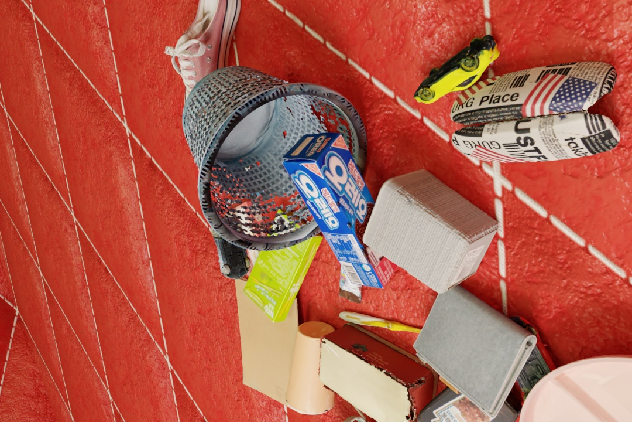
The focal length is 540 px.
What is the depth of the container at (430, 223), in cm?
60.8
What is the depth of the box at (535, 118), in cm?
52.4
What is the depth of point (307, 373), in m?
0.790
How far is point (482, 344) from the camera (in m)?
0.587
